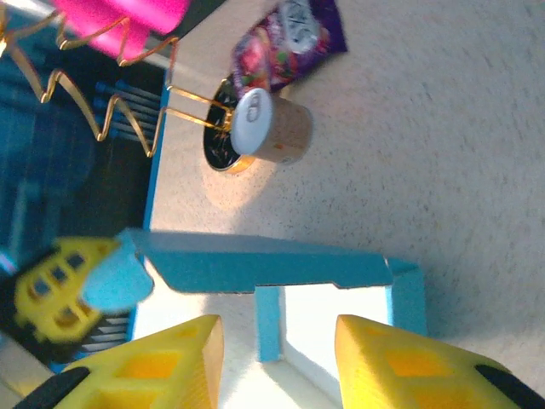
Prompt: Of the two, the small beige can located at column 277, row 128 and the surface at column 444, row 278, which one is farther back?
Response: The small beige can located at column 277, row 128

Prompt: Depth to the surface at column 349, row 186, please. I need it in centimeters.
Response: 33.1 centimeters

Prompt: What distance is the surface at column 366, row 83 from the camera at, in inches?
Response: 13.0 inches

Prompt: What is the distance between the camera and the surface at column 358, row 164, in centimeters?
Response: 32.6 centimeters

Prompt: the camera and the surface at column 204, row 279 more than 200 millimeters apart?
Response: No

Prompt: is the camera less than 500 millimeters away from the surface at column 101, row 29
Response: Yes

